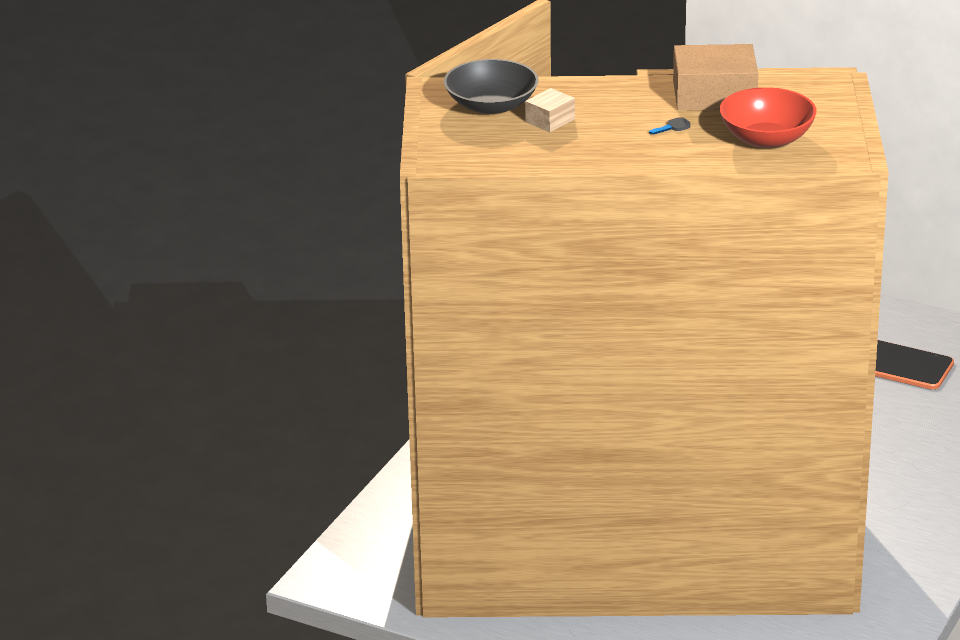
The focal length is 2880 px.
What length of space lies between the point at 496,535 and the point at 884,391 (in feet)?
2.214

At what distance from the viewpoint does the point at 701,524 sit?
3183 mm

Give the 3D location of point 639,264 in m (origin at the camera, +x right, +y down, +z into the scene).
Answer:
(0.166, -0.058, 3.008)

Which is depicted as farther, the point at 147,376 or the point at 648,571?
the point at 147,376

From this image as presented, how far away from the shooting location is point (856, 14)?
13.114 feet

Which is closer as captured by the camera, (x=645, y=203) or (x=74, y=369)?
(x=645, y=203)

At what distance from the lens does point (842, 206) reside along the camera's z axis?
2968 mm

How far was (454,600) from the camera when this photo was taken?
3.243m

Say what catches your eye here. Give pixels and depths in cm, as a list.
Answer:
- block [550,110]: 302.4 cm
- bowl [767,116]: 304.1 cm

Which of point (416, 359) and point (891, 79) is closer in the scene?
point (416, 359)

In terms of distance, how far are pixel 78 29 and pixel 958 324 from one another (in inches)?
123.62

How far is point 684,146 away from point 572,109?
13.1cm

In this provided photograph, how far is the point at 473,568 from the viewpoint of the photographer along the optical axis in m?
3.219

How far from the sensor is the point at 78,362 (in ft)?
17.255

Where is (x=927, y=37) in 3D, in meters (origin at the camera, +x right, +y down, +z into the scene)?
(0.615, -0.388, 3.964)

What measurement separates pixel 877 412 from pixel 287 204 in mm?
2348

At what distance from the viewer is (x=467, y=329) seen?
3053mm

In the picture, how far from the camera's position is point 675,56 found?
308.6 cm
